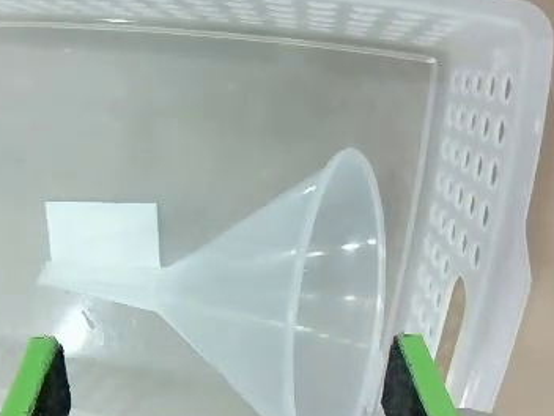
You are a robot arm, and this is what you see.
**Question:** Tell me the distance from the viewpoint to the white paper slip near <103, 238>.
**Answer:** 23.4 cm

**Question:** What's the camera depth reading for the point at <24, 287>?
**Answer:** 24.4 cm

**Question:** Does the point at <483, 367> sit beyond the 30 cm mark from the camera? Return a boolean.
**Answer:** False

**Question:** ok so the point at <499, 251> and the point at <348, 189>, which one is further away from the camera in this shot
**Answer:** The point at <348, 189>

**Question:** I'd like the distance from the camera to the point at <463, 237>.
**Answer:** 17.9 cm

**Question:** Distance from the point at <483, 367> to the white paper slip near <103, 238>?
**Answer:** 15.9 cm

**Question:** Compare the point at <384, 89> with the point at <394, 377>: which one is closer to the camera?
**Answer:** The point at <394, 377>

